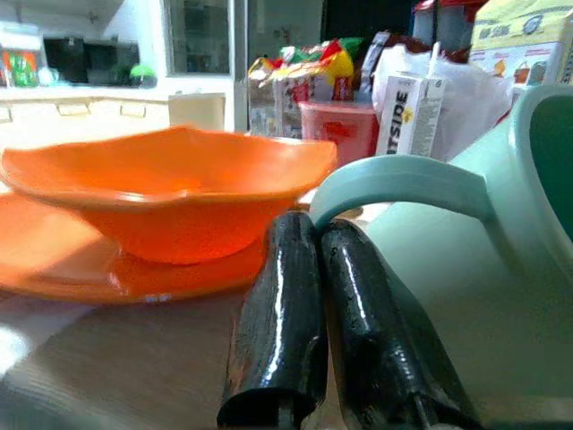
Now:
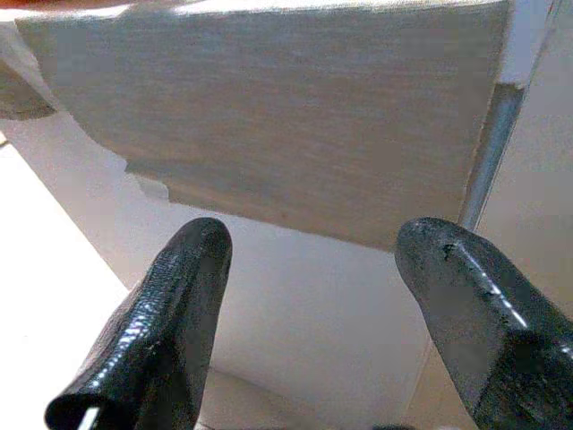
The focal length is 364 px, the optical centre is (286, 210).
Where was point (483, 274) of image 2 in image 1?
on the gripper
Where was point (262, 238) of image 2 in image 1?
out of view
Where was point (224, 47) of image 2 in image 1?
out of view
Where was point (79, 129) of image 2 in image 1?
out of view
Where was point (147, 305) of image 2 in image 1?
on the gripper
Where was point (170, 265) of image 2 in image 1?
on the gripper
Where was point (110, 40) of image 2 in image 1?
out of view
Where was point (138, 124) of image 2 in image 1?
out of view
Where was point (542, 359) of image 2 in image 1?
on the gripper
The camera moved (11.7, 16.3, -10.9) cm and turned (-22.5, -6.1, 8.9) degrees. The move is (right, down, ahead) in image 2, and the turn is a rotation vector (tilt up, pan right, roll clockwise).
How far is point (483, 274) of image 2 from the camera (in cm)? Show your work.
In image 1: it moves with the camera, so can't triangulate
Depth ≈ 6.9 cm
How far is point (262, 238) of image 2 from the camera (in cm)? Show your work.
In image 1: out of view, so can't triangulate
Depth ≈ 35.9 cm
